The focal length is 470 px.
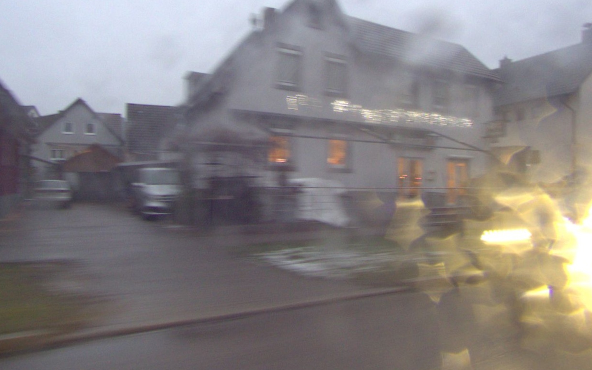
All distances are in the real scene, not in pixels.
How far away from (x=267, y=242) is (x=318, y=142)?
899cm

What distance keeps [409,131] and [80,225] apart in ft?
46.5

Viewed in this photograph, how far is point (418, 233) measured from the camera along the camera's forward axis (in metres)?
12.0

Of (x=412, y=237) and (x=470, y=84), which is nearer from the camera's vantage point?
(x=412, y=237)

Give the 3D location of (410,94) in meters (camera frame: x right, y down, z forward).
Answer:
(5.08, -3.88, 21.47)

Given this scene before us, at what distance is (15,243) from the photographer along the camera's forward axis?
905cm

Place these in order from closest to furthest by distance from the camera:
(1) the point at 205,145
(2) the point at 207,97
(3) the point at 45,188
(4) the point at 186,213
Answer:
(1) the point at 205,145 → (4) the point at 186,213 → (2) the point at 207,97 → (3) the point at 45,188

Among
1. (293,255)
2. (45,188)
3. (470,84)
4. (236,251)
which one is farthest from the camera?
(470,84)

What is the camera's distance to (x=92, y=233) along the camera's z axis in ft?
36.3

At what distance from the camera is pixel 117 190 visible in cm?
3059

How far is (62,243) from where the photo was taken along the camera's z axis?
9262mm

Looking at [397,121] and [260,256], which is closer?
[260,256]

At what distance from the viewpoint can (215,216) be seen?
12294 millimetres

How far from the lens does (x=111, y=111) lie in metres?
58.4

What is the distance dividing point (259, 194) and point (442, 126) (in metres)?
11.6

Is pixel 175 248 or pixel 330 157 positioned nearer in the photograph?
pixel 175 248

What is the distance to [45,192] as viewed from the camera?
22.3 m

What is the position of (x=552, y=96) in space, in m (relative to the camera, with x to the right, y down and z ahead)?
(16.40, -5.48, 31.54)

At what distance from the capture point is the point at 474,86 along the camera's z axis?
2399 cm

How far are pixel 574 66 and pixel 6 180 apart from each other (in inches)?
1251

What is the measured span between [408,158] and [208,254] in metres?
15.3

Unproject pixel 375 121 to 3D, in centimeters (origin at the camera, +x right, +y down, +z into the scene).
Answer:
(325, -257, 1991)

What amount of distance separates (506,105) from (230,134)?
28.2 meters
